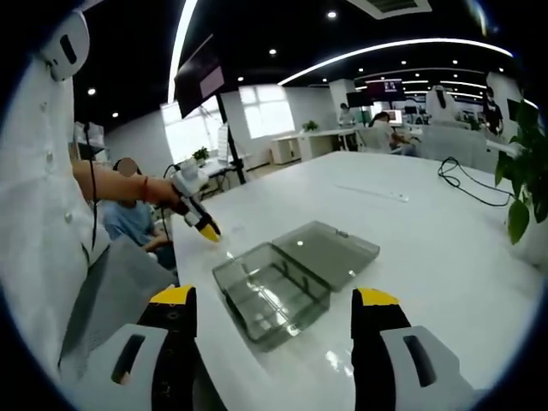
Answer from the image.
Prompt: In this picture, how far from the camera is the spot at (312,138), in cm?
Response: 375.3 centimetres

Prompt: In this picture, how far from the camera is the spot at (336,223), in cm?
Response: 41.3 centimetres

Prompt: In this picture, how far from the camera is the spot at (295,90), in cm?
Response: 514.7 centimetres

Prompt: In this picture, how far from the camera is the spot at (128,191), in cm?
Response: 30.4 centimetres

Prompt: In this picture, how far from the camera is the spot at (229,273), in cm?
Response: 29.8 centimetres

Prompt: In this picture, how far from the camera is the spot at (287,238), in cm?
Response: 35.0 centimetres

